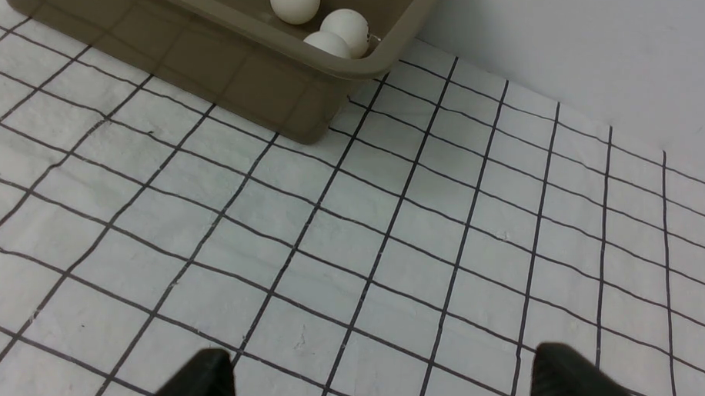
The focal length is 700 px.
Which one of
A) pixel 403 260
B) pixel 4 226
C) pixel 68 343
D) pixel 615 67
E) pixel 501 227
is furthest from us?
pixel 615 67

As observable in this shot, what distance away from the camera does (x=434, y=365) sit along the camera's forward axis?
38.0 cm

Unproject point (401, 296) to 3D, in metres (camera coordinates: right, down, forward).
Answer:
(0.029, 0.058, 0.408)

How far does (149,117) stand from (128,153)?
0.125ft

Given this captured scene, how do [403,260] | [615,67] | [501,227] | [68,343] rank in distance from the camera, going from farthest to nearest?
1. [615,67]
2. [501,227]
3. [403,260]
4. [68,343]

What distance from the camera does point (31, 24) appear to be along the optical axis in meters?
0.49

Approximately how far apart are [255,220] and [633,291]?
255 millimetres

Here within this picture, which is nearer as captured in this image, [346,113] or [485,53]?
[346,113]

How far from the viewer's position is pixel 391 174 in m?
0.48

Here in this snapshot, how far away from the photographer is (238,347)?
35.6 cm

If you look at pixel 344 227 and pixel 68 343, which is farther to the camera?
pixel 344 227

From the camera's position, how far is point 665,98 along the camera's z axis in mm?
573

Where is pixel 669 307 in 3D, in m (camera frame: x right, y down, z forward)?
(0.211, 0.073, 0.463)

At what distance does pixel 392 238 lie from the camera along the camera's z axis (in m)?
0.44

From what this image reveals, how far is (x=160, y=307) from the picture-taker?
0.36 metres

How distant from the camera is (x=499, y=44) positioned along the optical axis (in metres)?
0.60

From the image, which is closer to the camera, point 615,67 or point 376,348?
point 376,348

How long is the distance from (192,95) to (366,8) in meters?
0.18

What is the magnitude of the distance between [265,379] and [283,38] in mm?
190

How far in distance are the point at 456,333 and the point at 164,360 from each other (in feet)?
0.53

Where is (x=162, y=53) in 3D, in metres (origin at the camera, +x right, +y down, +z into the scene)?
(-0.125, -0.095, 0.465)

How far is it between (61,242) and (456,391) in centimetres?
22.5

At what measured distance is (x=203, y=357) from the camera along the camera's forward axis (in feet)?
0.36
